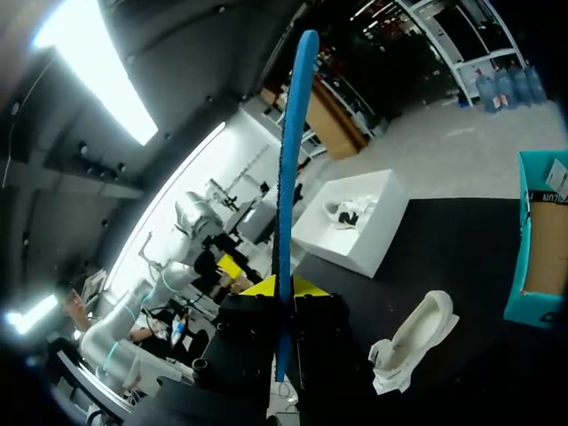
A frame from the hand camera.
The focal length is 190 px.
Q: Work out how far point <291, 123> is from the camera's viewpoint. Answer in a sentence.
A: The camera's distance to point <291, 123> comes out to 0.07 meters.
Q: How far away does the sneaker located at <413, 343> sit from the point where this was shot? Answer in a sentence.
A: The camera is separated from the sneaker located at <413, 343> by 0.24 meters.
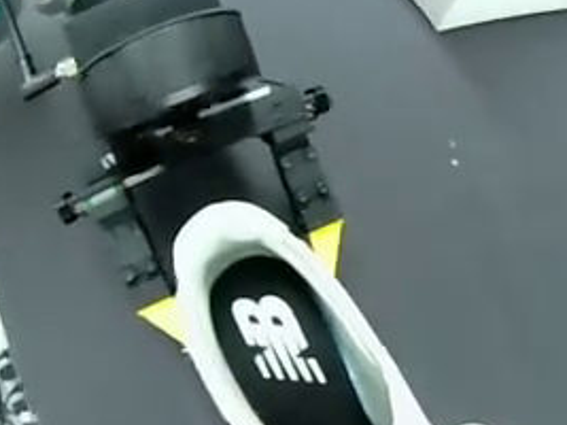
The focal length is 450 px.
Q: Work out how far point <285, 415> is from the camera's viewpoint. Answer in a sentence.
A: The camera's distance to point <285, 415> comes out to 0.22 meters.
Q: How far away does the dark insole located at <285, 362> sit from the point where this was shot? Answer in a sentence.
A: The camera is separated from the dark insole located at <285, 362> by 0.23 meters.
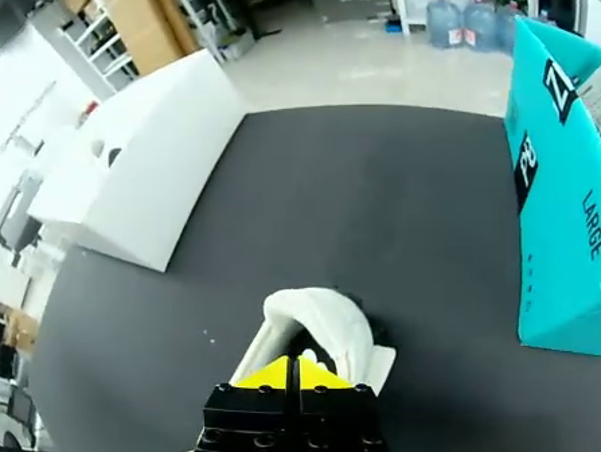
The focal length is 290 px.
Q: Work out how far point <496, 339> is from the camera's viewpoint. Answer in a sentence.
A: The camera's distance to point <496, 339> comes out to 0.18 meters.
Q: How far away does the white shoebox located at <153, 163> sit from the point where this was shot? Answer in a sentence.
A: The camera is separated from the white shoebox located at <153, 163> by 0.31 meters.
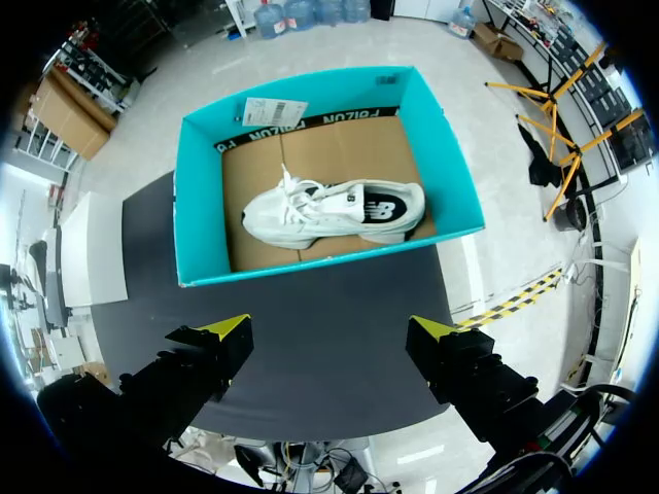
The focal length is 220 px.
Q: Work out how far the teal cardboard box located at <195, 205> is from the camera's viewpoint. Answer in a sentence.
A: The camera's distance to the teal cardboard box located at <195, 205> comes out to 0.30 meters.
Q: How far away does point <375, 278> sit from the point where this was shot? Answer in a sentence.
A: The camera is separated from point <375, 278> by 0.37 meters.
